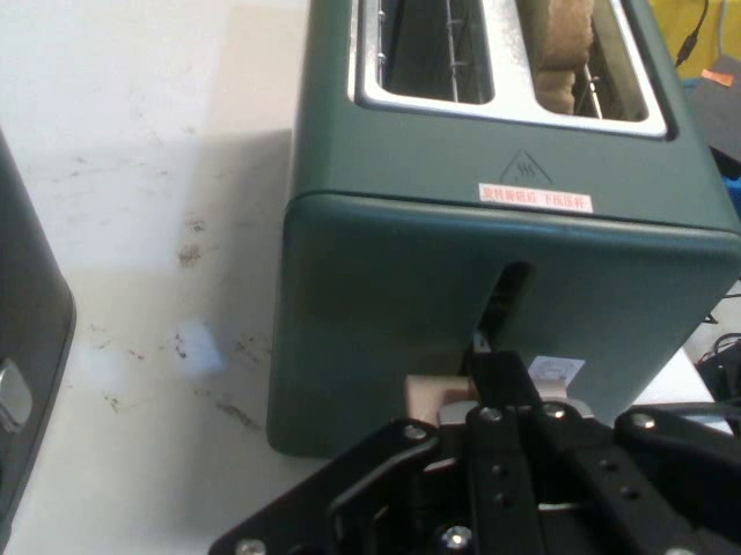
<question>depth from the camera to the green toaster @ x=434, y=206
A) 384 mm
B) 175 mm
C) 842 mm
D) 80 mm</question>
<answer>B) 175 mm</answer>
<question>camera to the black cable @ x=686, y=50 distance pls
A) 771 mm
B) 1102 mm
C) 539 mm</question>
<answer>B) 1102 mm</answer>
